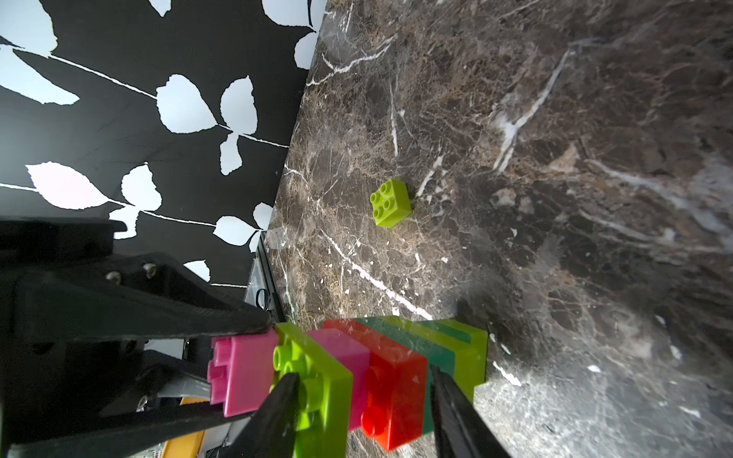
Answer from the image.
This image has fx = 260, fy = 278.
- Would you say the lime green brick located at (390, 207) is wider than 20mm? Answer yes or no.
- Yes
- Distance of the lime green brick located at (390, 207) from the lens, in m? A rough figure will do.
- About 0.23m
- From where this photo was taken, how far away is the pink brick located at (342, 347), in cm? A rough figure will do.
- About 12cm
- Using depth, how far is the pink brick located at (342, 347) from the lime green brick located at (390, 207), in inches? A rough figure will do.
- About 5in
